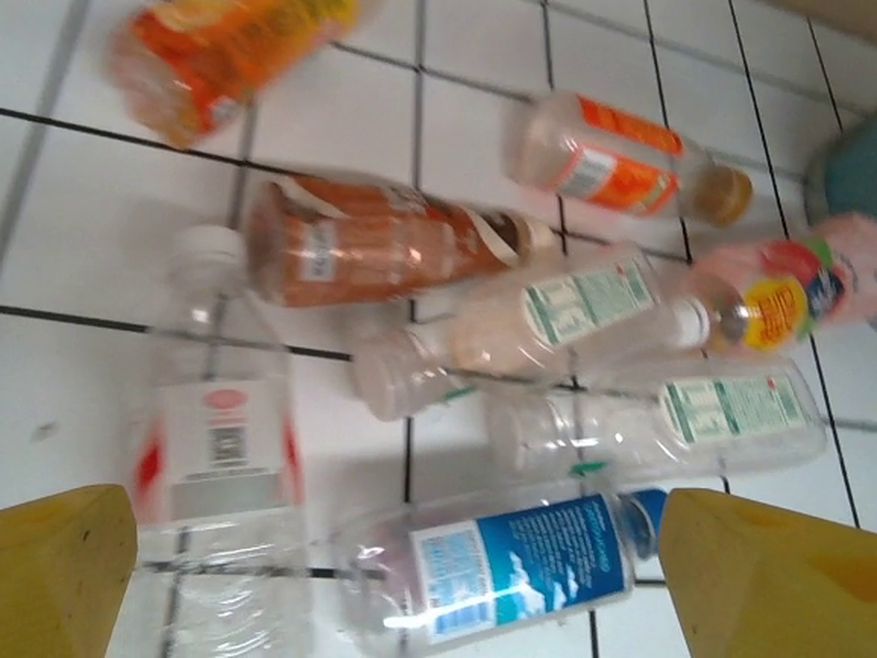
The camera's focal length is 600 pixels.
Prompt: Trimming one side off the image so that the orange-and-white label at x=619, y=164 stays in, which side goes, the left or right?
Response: Left

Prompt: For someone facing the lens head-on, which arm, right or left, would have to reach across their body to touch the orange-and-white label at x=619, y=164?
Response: Right

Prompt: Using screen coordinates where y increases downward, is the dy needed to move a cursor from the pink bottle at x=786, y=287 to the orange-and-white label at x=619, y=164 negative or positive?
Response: Negative

